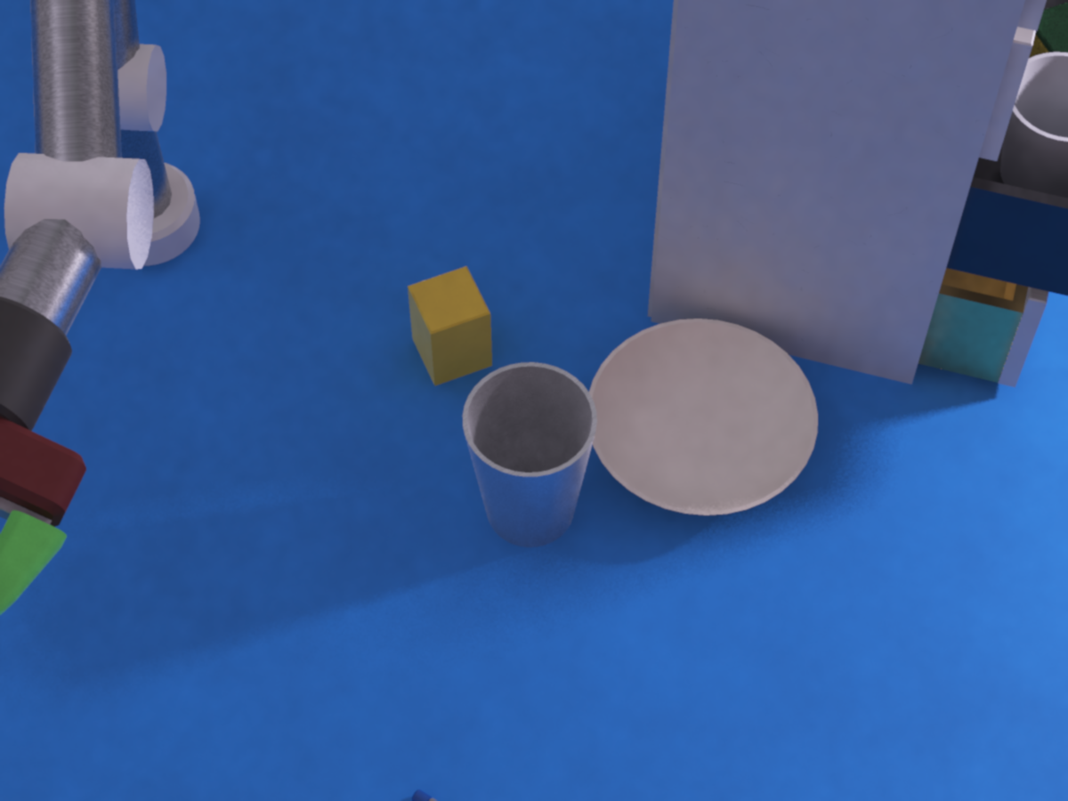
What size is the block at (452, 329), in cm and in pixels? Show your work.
Physical span ≈ 7.5 cm
Edge pixels: (433, 276), (468, 373)
Apparent span = √((468 − 433)² + (373 − 276)²) = 103 px
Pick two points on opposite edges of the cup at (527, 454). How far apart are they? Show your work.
Physical span ≈ 8.0 cm
Edge pixels: (474, 469), (594, 436)
Apparent span = √((594 − 474)² + (469 − 436)²) = 124 px
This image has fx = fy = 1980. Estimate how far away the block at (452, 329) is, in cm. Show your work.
Depth = focal length × physical span ÷ apparent span = 1980 × 7.5 ÷ 103 = 144.2 cm
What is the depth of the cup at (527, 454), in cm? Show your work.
Depth = focal length × physical span ÷ apparent span = 1980 × 8.0 ÷ 124 = 127.7 cm
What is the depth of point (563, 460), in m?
1.313
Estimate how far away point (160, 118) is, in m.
1.340
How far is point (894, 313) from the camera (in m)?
1.321
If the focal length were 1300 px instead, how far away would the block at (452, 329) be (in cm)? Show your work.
Depth = focal length × physical span ÷ apparent span = 1300 × 7.5 ÷ 103 = 94.7 cm
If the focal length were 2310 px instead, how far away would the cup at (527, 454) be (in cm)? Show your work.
Depth = focal length × physical span ÷ apparent span = 2310 × 8.0 ÷ 124 = 149.0 cm
